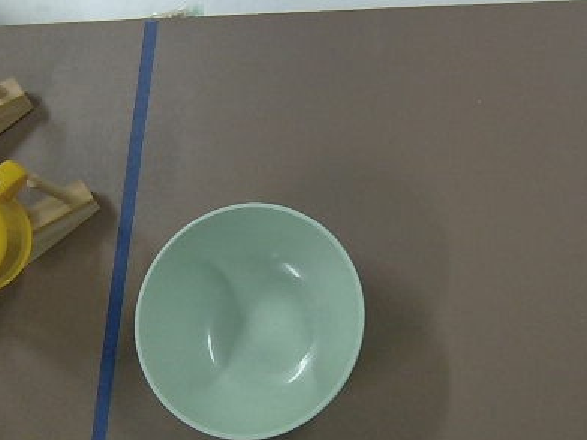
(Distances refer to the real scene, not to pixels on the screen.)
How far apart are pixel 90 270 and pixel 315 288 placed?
0.16 metres

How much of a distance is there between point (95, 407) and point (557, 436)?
29.1cm

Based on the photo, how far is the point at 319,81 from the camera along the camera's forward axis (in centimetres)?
48.2

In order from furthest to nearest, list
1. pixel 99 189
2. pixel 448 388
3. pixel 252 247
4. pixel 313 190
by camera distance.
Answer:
pixel 99 189 → pixel 313 190 → pixel 252 247 → pixel 448 388

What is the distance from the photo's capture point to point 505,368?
0.40 m

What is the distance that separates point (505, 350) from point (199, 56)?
293 mm

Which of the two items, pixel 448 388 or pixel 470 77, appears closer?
pixel 448 388

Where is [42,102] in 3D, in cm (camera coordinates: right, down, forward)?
(-18.2, -8.5, 53.4)

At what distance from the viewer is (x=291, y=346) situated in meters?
0.43

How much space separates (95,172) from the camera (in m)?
0.51

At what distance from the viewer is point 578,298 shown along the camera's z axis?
1.308ft

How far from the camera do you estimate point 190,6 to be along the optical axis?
0.66m

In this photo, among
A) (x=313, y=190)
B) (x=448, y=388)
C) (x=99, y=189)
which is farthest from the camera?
(x=99, y=189)

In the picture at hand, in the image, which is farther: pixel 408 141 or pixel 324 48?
pixel 324 48

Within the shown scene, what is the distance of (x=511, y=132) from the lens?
437 mm

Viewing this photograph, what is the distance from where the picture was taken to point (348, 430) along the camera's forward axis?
16.22 inches

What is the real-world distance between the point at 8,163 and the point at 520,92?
318mm

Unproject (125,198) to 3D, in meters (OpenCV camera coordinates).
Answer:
(-0.115, -0.014, 0.495)

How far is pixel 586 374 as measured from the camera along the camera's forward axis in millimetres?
386

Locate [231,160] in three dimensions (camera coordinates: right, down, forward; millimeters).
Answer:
(-42, -40, 482)

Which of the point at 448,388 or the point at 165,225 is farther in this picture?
the point at 165,225

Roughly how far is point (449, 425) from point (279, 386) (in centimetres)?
10.5

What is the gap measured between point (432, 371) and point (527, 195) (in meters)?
0.12
